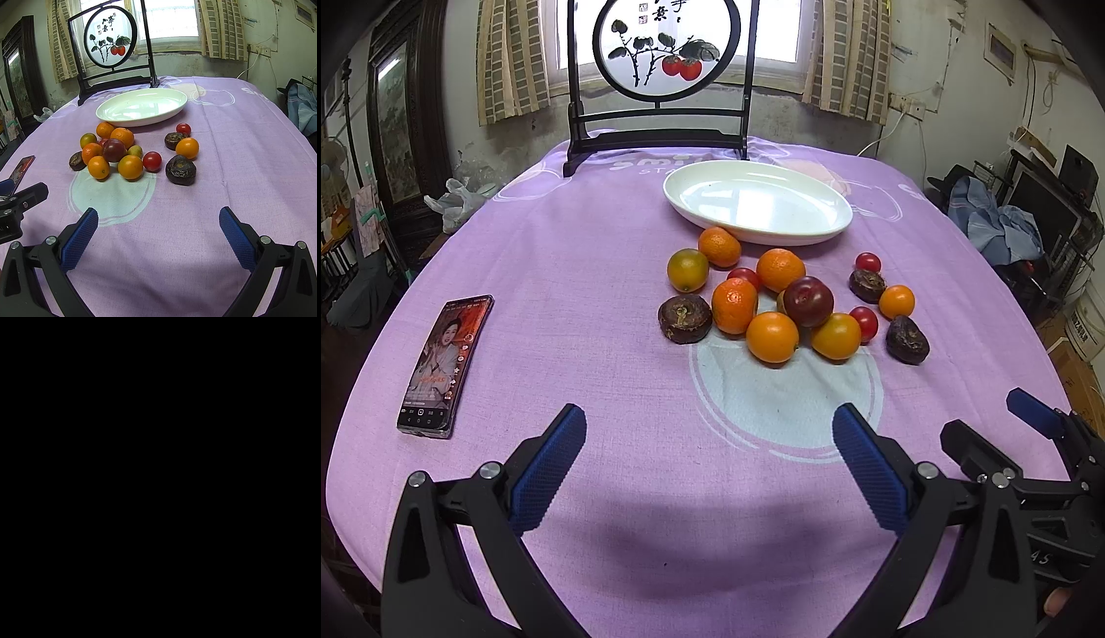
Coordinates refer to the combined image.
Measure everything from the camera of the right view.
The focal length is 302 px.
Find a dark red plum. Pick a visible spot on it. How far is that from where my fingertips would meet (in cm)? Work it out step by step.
Where the fingertips would meet: at (707, 400), depth ≈ 13.1 cm
Dark red plum: at (807, 300), depth ≈ 20.7 cm
Forward = object depth - fingertip depth = 20.7 - 13.1 = 7.6 cm
Right of the fingertips ≈ 7.1 cm
Down from the fingertips ≈ -5.0 cm
Distance = √(forward² + right² + down²) = √(7.6² + 7.1² + (-5.0)²) = 11.5 cm
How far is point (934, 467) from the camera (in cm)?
6.1
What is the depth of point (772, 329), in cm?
20.8
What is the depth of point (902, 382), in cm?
21.4
